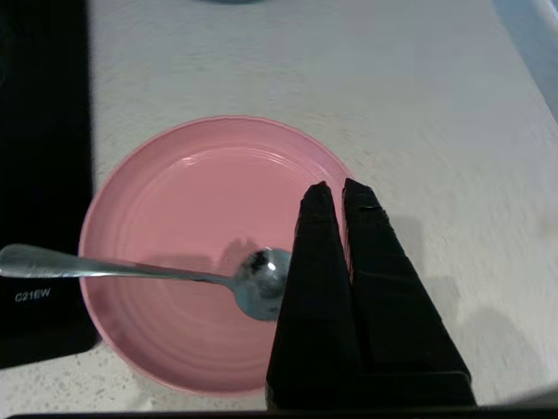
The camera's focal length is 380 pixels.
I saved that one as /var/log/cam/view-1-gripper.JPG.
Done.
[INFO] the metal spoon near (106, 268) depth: 26 cm
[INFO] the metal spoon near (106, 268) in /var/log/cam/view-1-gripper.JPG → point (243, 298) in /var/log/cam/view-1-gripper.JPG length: 9 cm
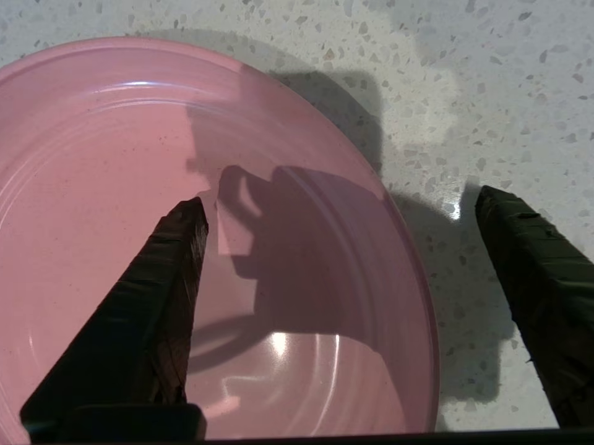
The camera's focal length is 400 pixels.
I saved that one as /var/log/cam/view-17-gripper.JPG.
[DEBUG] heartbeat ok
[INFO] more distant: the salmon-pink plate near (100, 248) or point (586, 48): the salmon-pink plate near (100, 248)
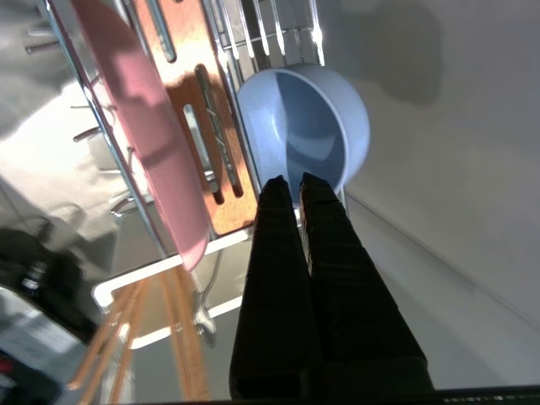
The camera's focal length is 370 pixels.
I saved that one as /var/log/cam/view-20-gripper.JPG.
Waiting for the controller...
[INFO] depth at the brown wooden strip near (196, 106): 30 cm
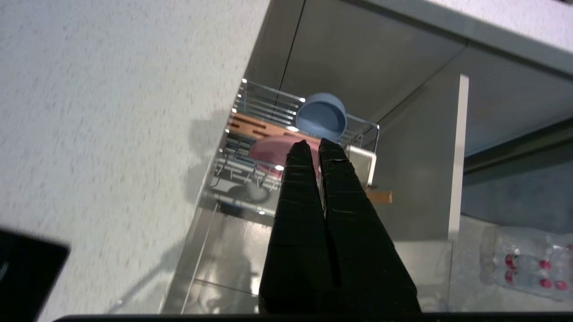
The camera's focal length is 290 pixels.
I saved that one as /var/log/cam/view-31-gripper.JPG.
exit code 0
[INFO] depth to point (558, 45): 47 cm
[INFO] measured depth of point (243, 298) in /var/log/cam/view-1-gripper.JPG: 27 cm
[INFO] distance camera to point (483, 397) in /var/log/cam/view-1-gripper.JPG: 26 cm
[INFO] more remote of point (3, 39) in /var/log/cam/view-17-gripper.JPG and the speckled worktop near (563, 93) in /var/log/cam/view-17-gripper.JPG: point (3, 39) in /var/log/cam/view-17-gripper.JPG
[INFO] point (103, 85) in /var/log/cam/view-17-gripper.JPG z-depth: 14 cm
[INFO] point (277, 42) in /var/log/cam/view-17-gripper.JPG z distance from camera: 14 cm
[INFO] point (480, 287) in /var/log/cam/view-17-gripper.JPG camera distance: 14 cm
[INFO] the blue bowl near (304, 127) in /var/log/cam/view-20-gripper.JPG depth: 34 cm
